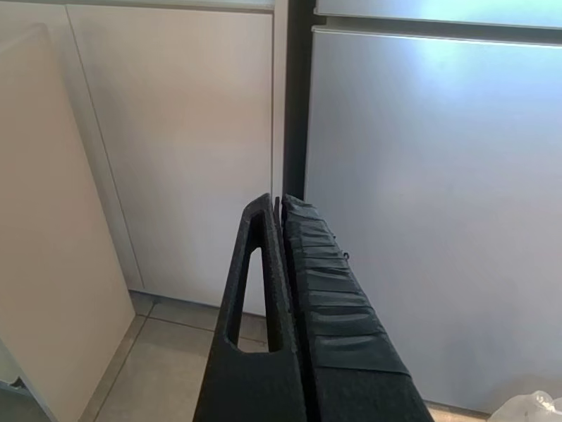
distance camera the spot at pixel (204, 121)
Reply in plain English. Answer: Around 71.8 centimeters.
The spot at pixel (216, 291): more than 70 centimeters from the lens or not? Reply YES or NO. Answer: YES.
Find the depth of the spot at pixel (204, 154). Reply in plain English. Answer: 75.7 centimeters, roughly.
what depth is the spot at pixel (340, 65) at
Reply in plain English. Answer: Roughly 54.3 centimeters from the viewpoint.
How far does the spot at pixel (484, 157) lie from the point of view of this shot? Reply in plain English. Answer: Approximately 57.4 centimeters.
